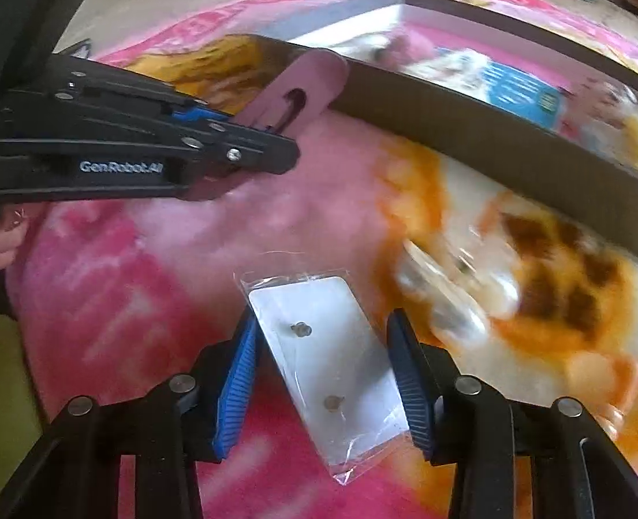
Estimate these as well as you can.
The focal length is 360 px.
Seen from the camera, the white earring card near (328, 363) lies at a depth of 0.108 m.
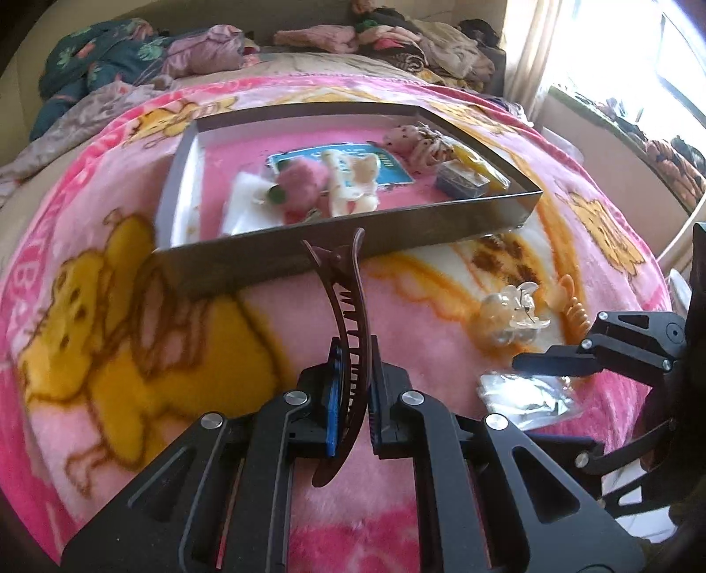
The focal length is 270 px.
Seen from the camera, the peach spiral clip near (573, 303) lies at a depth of 0.168 m.
